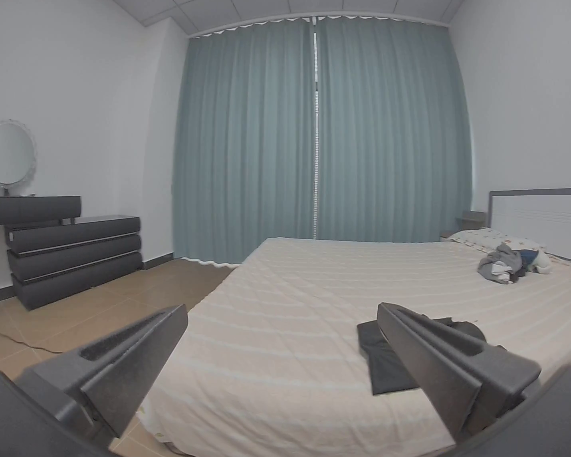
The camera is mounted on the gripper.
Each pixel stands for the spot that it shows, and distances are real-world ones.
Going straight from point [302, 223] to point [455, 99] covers 7.1 feet.
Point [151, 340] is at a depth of 0.2 feet.
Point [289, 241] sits 5.3 feet from the camera.
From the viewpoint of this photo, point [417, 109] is 5.5 feet away.
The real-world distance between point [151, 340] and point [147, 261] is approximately 7.6 feet.
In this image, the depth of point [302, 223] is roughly 6.7 feet.
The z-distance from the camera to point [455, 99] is 5.2 feet.
